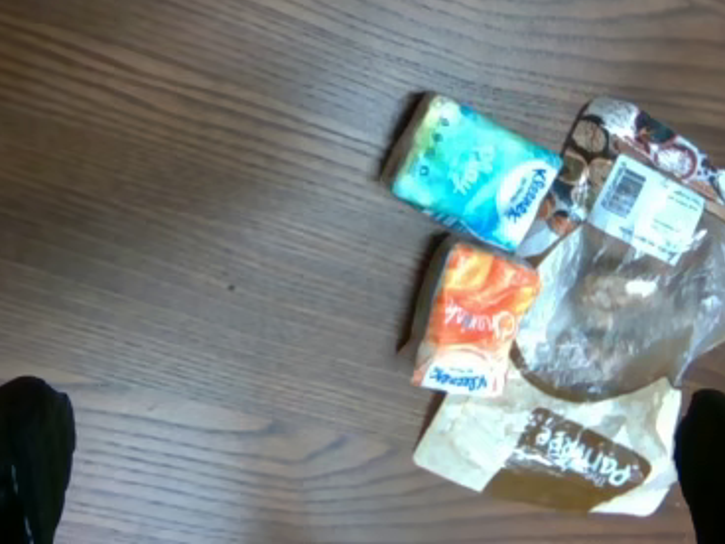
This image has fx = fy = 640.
| the white barcode label @ x=649, y=209 width (real) | 1.9 inches |
| the white barcode label @ x=649, y=209 distance to camera | 12.8 inches |
